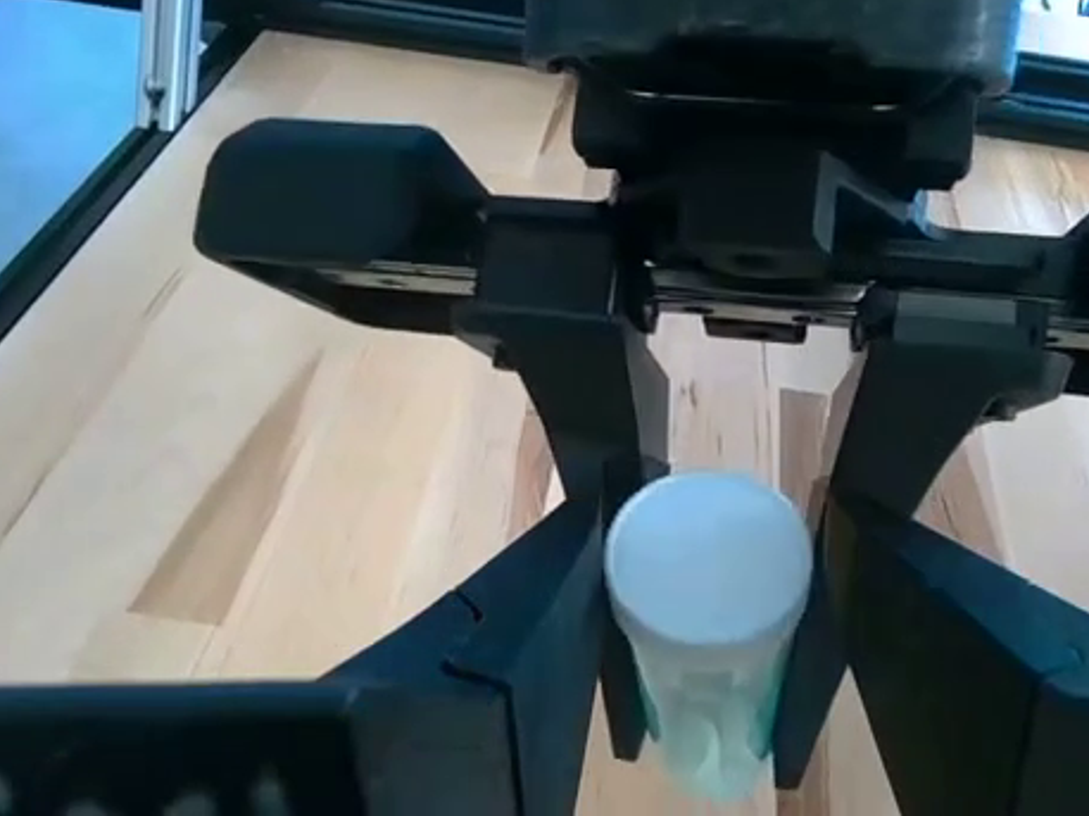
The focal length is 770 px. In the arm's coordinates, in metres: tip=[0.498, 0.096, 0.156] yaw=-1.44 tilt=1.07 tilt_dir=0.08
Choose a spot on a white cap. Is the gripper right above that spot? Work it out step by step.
White cap: pixel (704, 555)
Spot straight below the gripper: (643, 796)
Error right in the image ≈ -0.006 m (measured in the arm's xy plane; from this camera angle, the point appears right of the landing spot)
Error up in the image ≈ -0.011 m (measured in the arm's xy plane; from this camera angle, the point appears above the landing spot)
Image right, in the arm's axes = (cos(yaw), sin(yaw)) = (cos(-1.44), sin(-1.44)) = (0.130, -0.991)
Image up, in the arm's axes = (-sin(yaw), cos(yaw)) = (0.991, 0.130)
Move = error right × image right + error up × image up = -0.006 × (0.130, -0.991) + (-0.011) × (0.991, 0.130) = (-0.012, 0.005) m
New position = tip + move = (0.498, 0.096) + (-0.012, 0.005) = (0.486, 0.101) m
Distance to move = √((-0.012)² + 0.005²) = 0.013 m
Lined up (within 0.02 m)? 0.013 < 0.02, so yes
